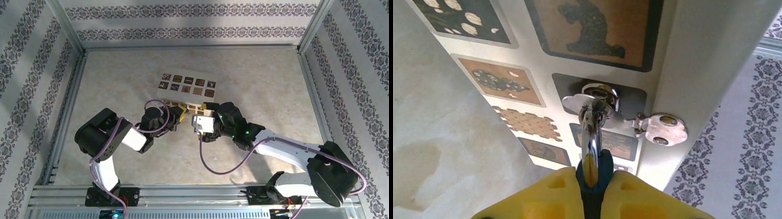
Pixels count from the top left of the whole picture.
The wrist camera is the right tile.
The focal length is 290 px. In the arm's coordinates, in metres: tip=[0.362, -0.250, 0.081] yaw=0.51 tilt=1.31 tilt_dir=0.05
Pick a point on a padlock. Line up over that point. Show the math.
Padlock: at (590, 118)
Where the gripper would land: (424, 135)
Gap right in the image ≈ 0.012 m
Gap up in the image ≈ 0.022 m
Image right, in the arm's axes = (cos(yaw), sin(yaw)) = (cos(0.51), sin(0.51)) = (0.873, 0.488)
Image up, in the arm's axes = (-sin(yaw), cos(yaw)) = (-0.488, 0.873)
Move = gap right × image right + gap up × image up = 0.012 × (0.873, 0.488) + 0.022 × (-0.488, 0.873) = (0.000, 0.025) m
Goal = tip + move = (0.362, -0.250) + (0.000, 0.025) = (0.362, -0.225) m
Distance to move = √(0.000² + 0.025²) = 0.025 m
Lined up already (within 0.02 m)? 0.025 ≥ 0.02, so no
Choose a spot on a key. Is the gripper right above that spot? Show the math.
Key: at (591, 144)
Where the gripper would land: (424, 135)
Gap right in the image ≈ 0.005 m
Gap up in the image ≈ 0.020 m (measured in the arm's xy plane; from this camera angle, the point appears below the landing spot)
Image right, in the arm's axes = (cos(yaw), sin(yaw)) = (cos(0.51), sin(0.51)) = (0.873, 0.488)
Image up, in the arm's axes = (-sin(yaw), cos(yaw)) = (-0.488, 0.873)
Move = gap right × image right + gap up × image up = 0.005 × (0.873, 0.488) + 0.020 × (-0.488, 0.873) = (-0.005, 0.020) m
Goal = tip + move = (0.362, -0.250) + (-0.005, 0.020) = (0.357, -0.230) m
Distance to move = √((-0.005)² + 0.020²) = 0.021 m
Lined up (within 0.02 m)? 0.021 ≥ 0.02, so no
